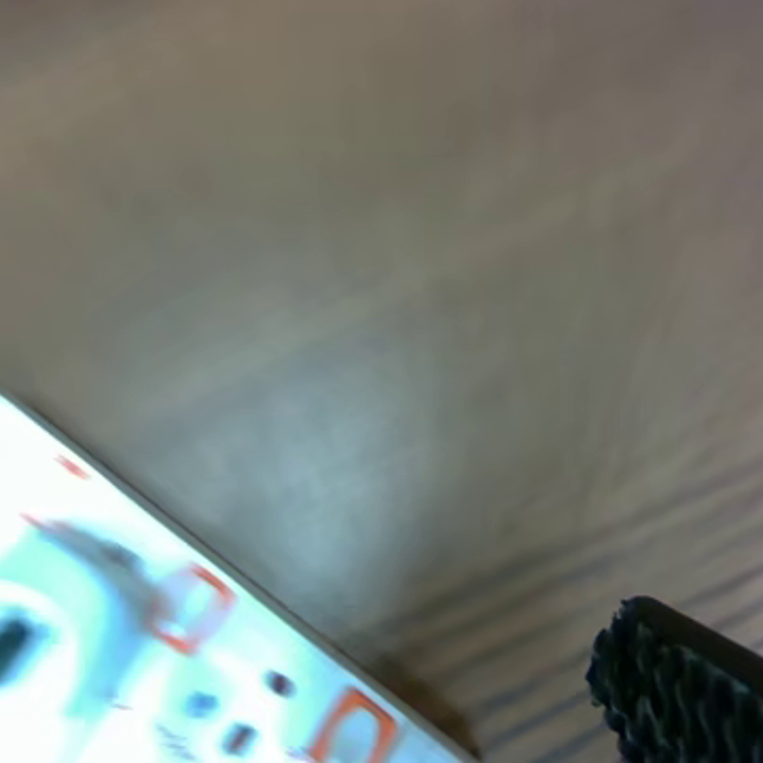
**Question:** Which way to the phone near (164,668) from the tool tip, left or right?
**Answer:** left

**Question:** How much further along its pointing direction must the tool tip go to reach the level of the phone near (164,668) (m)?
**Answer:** 0.06

